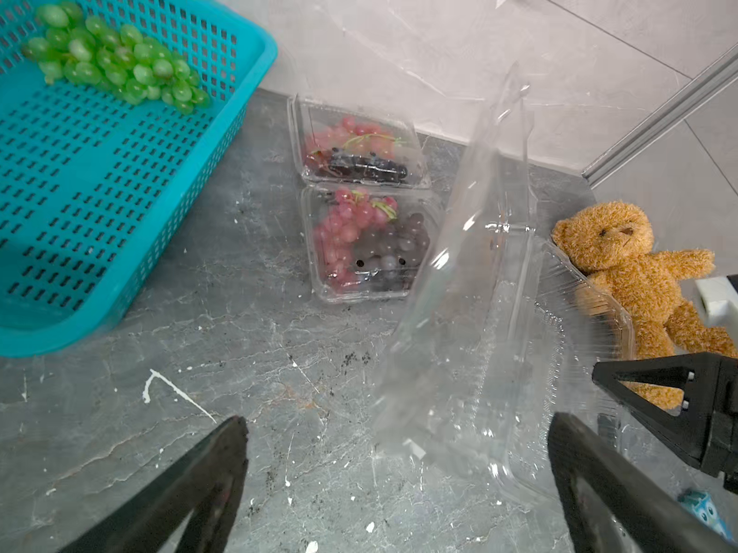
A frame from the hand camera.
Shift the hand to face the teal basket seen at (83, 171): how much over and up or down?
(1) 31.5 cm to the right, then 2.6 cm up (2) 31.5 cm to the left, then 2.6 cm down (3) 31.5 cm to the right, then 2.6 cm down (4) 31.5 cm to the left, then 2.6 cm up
(4)
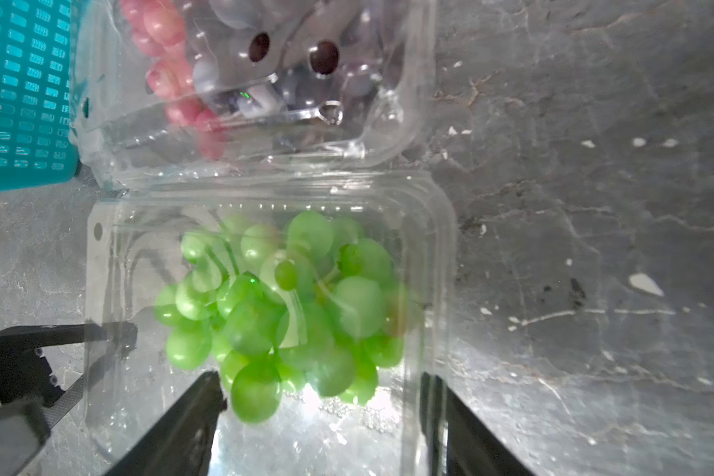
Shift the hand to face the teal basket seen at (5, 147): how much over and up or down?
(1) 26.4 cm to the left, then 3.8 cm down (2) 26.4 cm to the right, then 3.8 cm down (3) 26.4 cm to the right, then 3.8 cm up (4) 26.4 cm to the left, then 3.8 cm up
(4)
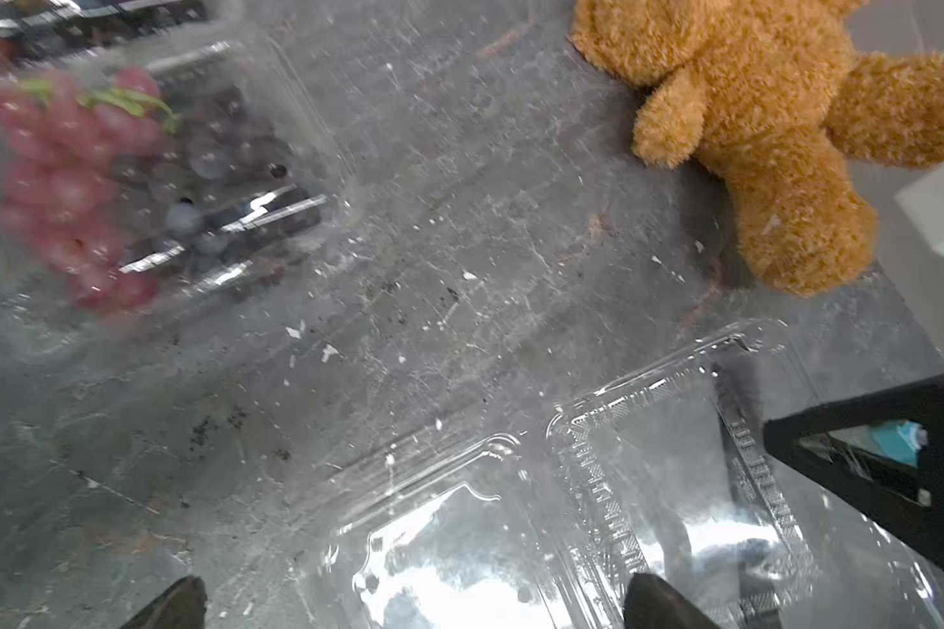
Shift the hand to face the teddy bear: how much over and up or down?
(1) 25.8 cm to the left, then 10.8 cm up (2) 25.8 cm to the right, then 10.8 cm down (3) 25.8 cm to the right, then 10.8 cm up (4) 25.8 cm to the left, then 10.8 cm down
(3)
